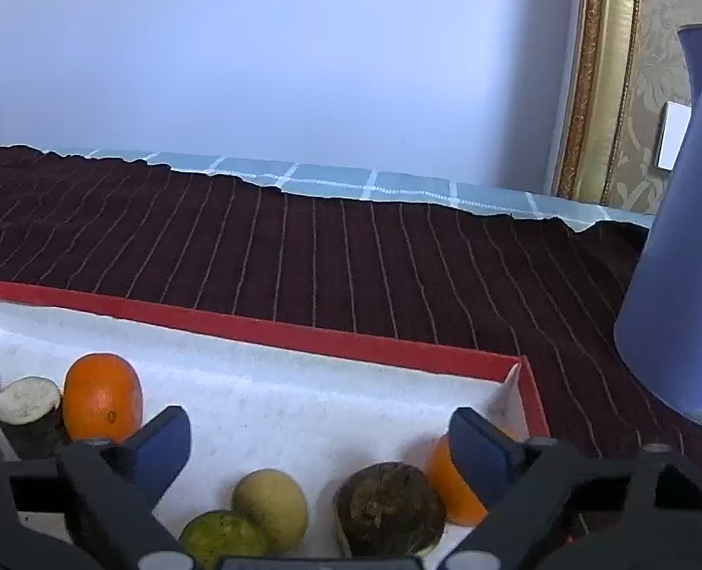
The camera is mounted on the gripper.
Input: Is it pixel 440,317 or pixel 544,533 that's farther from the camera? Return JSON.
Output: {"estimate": "pixel 440,317"}
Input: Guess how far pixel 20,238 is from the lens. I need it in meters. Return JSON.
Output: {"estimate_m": 0.375}
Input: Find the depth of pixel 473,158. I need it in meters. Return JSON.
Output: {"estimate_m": 0.771}
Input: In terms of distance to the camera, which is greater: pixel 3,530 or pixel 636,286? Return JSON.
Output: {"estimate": "pixel 636,286"}
